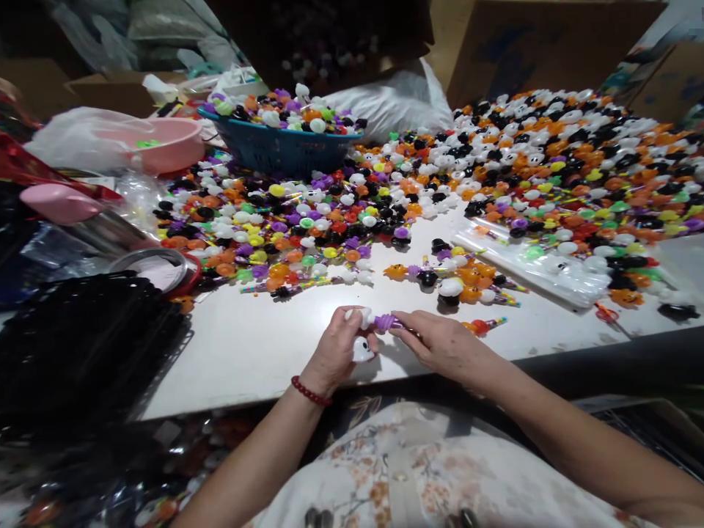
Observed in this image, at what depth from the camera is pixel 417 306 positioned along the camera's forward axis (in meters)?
0.440

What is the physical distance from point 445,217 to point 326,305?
450 millimetres

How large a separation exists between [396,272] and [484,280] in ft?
0.590

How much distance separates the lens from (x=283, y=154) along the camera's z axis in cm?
53.5

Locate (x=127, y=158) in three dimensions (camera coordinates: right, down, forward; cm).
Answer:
(-57.7, -36.2, 63.9)

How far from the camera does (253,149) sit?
1.755ft

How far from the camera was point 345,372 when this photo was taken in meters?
0.303

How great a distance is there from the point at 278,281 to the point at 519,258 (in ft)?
1.673

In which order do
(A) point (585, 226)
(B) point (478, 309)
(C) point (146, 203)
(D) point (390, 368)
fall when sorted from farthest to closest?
(C) point (146, 203), (A) point (585, 226), (B) point (478, 309), (D) point (390, 368)

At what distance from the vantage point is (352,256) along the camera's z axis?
18.67 inches

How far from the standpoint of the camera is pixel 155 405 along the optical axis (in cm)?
34.3

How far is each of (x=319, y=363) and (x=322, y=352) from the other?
16 millimetres

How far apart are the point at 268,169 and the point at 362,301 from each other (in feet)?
1.559

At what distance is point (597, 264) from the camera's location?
427 mm

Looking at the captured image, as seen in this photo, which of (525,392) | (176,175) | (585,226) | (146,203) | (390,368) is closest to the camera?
(525,392)

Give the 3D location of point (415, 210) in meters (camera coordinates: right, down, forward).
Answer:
(0.170, -0.190, 0.611)

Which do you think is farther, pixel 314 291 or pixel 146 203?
pixel 146 203

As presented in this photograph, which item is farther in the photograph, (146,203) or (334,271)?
(146,203)

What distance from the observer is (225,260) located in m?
0.479

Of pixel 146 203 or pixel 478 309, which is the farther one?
pixel 146 203

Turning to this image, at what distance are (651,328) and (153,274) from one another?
0.955 m

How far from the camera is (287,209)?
54.0cm

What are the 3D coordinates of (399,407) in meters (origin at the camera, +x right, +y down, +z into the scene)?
(0.074, 0.293, 0.352)
